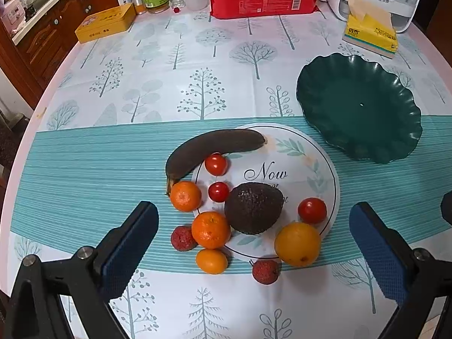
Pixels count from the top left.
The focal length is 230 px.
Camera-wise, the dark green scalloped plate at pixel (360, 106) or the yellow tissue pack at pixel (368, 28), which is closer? the dark green scalloped plate
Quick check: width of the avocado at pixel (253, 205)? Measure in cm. 6.0cm
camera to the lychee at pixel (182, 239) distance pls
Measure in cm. 24.2cm
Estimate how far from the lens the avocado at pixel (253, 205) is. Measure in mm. 236mm
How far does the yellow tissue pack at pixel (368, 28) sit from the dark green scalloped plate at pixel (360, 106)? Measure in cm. 22.5cm
